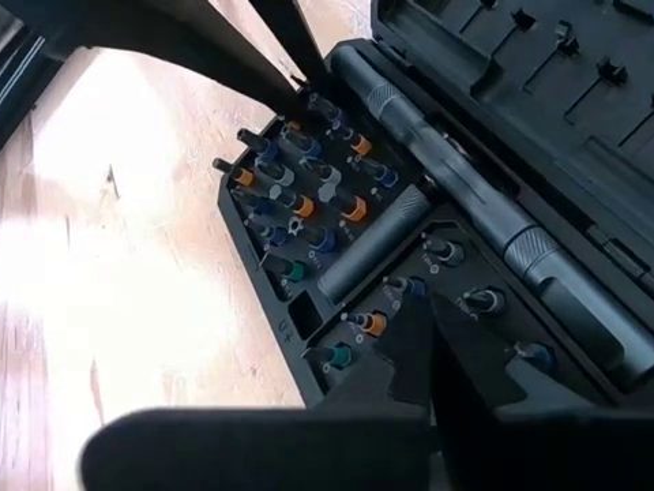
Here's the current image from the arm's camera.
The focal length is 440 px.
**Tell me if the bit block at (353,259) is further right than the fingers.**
no

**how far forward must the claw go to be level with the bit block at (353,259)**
about 3.8 cm

